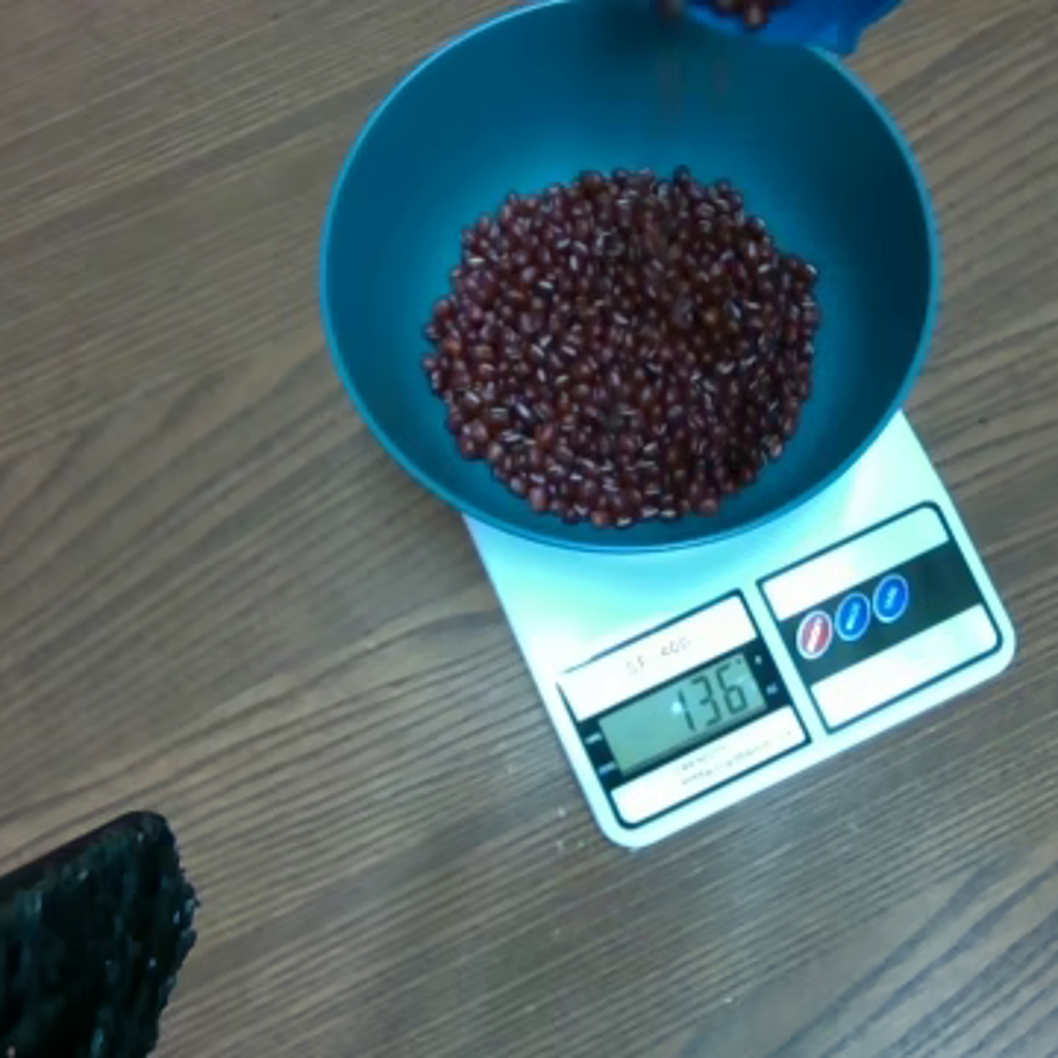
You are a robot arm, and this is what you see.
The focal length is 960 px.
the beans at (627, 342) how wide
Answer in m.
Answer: I'd estimate 0.125 m.
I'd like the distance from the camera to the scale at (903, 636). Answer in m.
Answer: Around 0.321 m.
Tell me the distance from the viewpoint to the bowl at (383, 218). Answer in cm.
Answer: 28.4 cm.
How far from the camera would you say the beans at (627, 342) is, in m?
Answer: 0.302 m from the camera.
